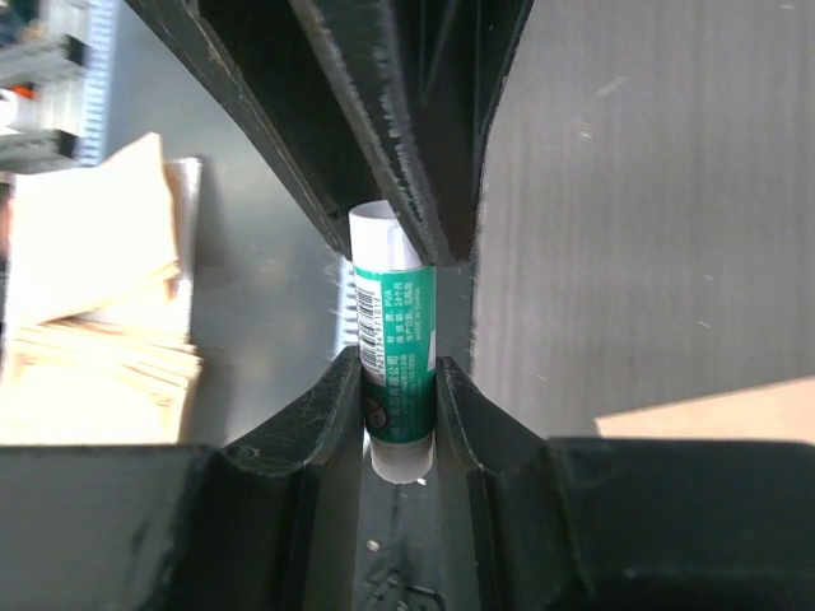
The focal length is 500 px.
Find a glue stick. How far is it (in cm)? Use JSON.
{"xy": [391, 279], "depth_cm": 10.8}
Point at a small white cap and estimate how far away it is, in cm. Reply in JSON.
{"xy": [400, 463], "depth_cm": 13.0}
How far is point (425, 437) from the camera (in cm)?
12.9
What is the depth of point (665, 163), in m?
0.380
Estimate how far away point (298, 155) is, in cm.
9.9
